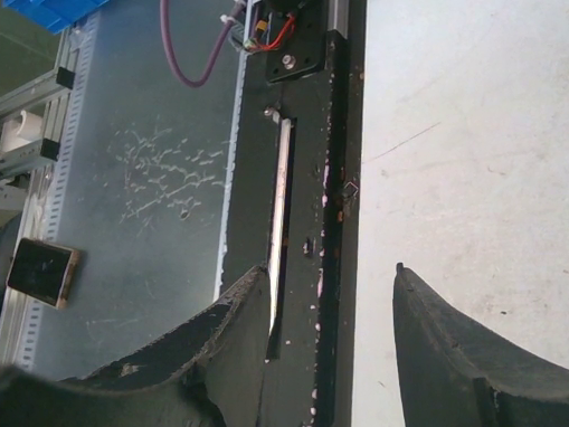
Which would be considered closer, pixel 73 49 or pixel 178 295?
pixel 178 295

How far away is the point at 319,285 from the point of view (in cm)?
41.3

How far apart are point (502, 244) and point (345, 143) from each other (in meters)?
0.181

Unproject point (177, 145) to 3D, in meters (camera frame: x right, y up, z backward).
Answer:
(-0.125, 0.080, -0.591)

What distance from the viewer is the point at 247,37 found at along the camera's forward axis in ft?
1.824

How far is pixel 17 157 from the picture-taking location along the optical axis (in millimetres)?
821

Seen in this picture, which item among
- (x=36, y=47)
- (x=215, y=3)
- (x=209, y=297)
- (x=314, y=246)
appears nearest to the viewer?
(x=314, y=246)

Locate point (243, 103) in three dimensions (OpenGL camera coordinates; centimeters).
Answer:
(-4.3, 11.9, -53.3)

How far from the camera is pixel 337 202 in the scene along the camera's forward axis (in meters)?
0.433

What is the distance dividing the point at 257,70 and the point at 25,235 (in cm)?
47.8

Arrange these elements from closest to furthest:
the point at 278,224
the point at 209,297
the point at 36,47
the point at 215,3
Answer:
the point at 278,224 < the point at 209,297 < the point at 215,3 < the point at 36,47

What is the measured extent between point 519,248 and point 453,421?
28.0 cm

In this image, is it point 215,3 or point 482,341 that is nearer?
point 482,341

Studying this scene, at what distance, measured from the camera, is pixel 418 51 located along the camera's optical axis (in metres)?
0.410

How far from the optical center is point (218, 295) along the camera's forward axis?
19.08 inches

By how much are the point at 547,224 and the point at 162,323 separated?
390 mm

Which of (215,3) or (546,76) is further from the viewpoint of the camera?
(215,3)

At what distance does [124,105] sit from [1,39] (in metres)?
1.205

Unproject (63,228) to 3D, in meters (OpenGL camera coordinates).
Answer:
(-0.308, -0.022, -0.710)

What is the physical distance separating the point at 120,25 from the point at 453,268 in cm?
64.6

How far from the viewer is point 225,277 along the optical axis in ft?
1.588

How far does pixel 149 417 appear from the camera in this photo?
51 millimetres

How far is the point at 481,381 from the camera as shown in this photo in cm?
6.4
